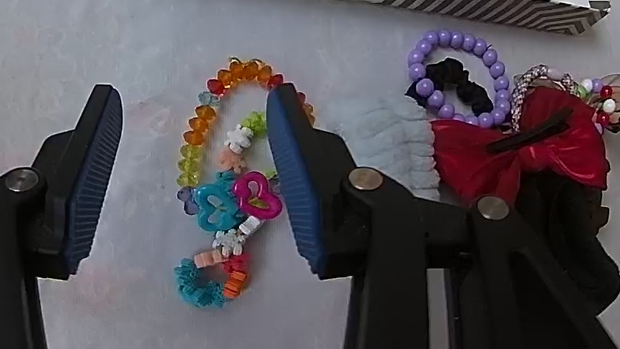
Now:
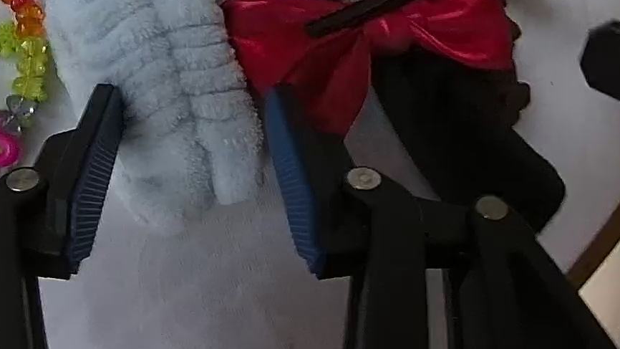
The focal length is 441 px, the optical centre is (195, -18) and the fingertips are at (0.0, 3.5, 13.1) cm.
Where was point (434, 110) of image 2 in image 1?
[550, 213]
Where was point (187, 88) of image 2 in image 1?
[414, 182]
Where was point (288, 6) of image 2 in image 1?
[467, 132]
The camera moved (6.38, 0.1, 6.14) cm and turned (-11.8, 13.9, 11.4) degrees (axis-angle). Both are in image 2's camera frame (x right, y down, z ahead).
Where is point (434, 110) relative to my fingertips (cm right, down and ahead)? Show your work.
In image 1: (550, 213)
Lens distortion: too large to triangulate
Depth by eye ~ 13.7 cm
Right of the camera ~ 8.6 cm
Down from the camera ~ 4.6 cm
From the fingertips = (right, down, depth) - fingertips = (8.6, 4.6, 13.7) - (0.0, 3.5, 13.1) = (8.6, 1.1, 0.6) cm
Would closing now pinch that exact spot? no
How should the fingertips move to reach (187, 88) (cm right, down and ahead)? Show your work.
In image 1: (414, 182)
Lens distortion: too large to triangulate
Depth by eye ~ 12.2 cm
Right of the camera = (x - centre x) * depth / focal length = (187 - 195) * 12.2 / 441 = -0.2 cm
Down from the camera = (y - centre y) * depth / focal length = (88 - (-18)) * 12.2 / 441 = 2.9 cm
From the fingertips = (right, down, depth) - fingertips = (-0.2, 2.9, 12.2) - (0.0, 3.5, 13.1) = (-0.2, -0.6, -0.9) cm
Would closing now pinch that exact spot? yes
